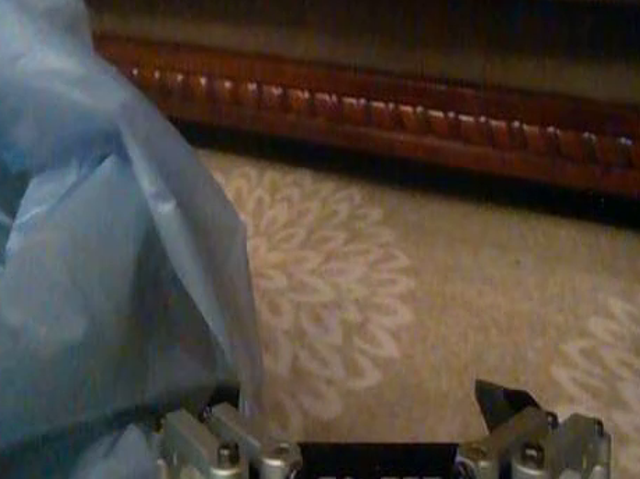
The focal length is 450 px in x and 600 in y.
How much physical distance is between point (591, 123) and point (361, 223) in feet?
1.026

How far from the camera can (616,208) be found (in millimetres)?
672

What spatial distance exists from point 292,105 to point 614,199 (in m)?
0.512

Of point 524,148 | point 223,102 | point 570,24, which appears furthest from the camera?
point 223,102

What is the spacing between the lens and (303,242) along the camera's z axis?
0.637 m

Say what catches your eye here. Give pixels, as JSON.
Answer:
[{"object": "bag", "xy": [29, 249]}]

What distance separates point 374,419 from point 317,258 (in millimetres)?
215

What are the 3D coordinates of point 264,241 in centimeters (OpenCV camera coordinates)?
(-7.8, 0.2, 64.3)

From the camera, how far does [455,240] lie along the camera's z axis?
631 millimetres

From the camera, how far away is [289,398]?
460mm

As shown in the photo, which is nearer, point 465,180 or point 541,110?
point 541,110

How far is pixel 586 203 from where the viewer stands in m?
0.683

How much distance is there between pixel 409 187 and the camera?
0.730 m

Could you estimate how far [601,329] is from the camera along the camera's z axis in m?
0.509

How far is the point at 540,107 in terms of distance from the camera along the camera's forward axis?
550mm

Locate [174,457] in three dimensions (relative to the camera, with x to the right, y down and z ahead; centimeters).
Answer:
(-4.6, 5.2, 14.5)

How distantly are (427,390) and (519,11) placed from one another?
347 mm

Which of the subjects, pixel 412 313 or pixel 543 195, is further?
pixel 543 195
